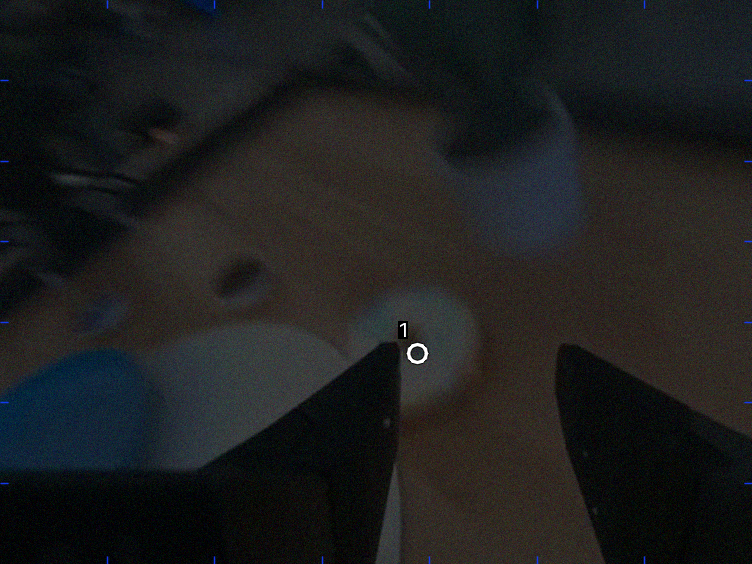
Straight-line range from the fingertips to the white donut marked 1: 0.180 m.
